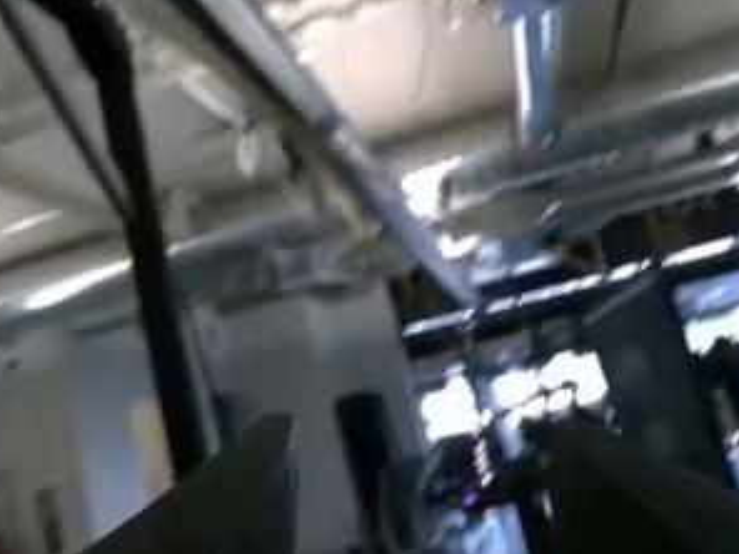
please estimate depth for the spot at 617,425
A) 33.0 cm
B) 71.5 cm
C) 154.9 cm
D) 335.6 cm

C) 154.9 cm

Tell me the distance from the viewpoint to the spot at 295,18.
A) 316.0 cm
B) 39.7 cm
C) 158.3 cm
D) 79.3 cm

A) 316.0 cm

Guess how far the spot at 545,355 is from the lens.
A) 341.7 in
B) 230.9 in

B) 230.9 in

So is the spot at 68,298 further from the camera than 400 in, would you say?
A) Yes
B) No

B) No

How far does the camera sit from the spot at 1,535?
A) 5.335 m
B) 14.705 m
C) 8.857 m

A) 5.335 m

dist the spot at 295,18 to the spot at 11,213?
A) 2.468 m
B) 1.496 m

A) 2.468 m

